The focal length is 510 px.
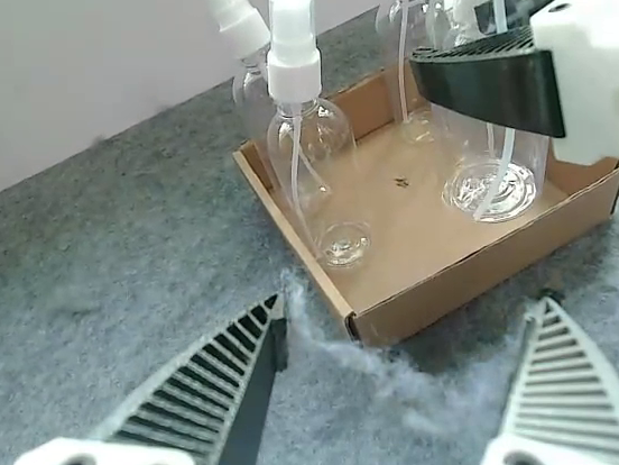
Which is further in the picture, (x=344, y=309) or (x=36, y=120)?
(x=36, y=120)

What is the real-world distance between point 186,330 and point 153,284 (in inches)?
1.89

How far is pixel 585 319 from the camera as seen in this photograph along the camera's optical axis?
23.0 centimetres

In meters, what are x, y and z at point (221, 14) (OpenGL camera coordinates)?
(-0.042, 0.104, -0.242)

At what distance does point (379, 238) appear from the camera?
11.39 inches

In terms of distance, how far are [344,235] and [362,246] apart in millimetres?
15

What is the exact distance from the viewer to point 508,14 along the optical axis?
161 mm

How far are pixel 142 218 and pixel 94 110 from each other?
0.444 feet

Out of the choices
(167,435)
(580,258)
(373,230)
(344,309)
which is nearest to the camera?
(167,435)

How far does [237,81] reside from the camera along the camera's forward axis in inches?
10.69

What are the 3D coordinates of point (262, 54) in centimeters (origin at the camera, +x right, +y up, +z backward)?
(-2.3, 8.8, -25.1)

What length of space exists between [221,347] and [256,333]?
10mm

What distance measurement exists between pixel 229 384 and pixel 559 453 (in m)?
0.058

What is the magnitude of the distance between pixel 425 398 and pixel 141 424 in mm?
166

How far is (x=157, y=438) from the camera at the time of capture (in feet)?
0.280

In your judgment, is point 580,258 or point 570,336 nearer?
point 570,336

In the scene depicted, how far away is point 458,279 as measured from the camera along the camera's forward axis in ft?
0.752

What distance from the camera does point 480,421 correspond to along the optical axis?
215 mm

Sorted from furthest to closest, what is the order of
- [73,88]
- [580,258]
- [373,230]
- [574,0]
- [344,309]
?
[73,88]
[373,230]
[580,258]
[344,309]
[574,0]

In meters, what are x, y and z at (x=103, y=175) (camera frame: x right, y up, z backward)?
(-0.169, 0.046, -0.412)

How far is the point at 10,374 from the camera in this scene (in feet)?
0.989

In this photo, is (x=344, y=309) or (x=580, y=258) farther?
(x=580, y=258)

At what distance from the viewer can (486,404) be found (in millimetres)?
218
